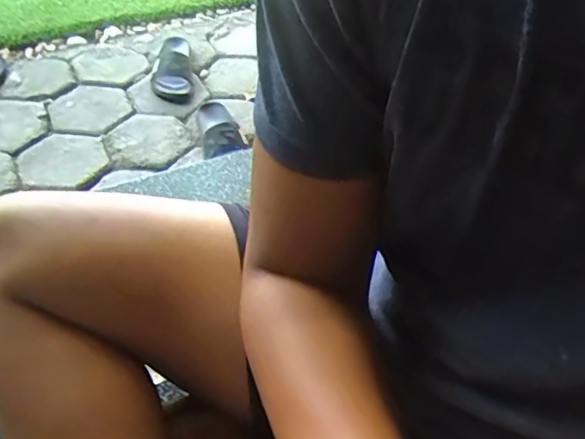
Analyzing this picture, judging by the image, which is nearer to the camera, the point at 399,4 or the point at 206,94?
the point at 399,4

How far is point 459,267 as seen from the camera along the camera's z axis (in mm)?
295

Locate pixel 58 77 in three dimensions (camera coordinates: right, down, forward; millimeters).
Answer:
(-631, -384, 1511)

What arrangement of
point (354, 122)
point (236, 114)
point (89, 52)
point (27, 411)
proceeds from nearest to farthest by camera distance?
point (354, 122) → point (27, 411) → point (236, 114) → point (89, 52)

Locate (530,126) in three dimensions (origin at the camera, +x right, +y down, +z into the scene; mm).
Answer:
(97, -38, 228)

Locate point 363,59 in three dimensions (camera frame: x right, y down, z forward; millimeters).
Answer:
(33, -75, 262)

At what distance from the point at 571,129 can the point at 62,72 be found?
154.4cm

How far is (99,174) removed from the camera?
4.207ft

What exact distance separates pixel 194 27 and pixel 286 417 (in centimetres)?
161.2

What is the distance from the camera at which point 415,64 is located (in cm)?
24.1

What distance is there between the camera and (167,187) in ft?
3.434

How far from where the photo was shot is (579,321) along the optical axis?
0.850 ft

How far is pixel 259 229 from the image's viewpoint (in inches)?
14.70

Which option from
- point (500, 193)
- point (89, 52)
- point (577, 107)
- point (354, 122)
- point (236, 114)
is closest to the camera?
point (577, 107)

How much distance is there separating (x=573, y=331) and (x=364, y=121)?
14.1cm

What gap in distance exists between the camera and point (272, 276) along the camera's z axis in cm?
35.4

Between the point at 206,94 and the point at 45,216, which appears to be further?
the point at 206,94

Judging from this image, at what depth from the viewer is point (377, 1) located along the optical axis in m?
0.240

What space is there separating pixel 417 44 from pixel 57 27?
1601mm

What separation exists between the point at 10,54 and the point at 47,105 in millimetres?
243

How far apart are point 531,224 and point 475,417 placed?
14.5 cm

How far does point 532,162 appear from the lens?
0.236 meters

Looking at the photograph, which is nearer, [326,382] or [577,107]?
[577,107]
